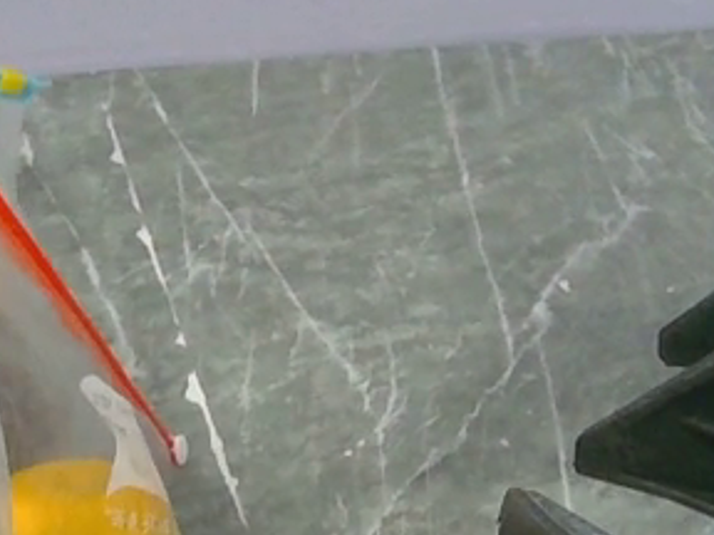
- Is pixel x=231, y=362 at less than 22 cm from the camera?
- nope
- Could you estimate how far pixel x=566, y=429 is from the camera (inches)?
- 22.6 in
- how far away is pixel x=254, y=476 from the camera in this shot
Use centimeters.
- 50.3 cm
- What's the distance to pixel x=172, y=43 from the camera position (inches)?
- 28.0 in
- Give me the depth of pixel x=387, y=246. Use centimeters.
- 64.5 cm
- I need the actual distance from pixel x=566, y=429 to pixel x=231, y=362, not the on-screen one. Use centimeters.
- 19.9 cm
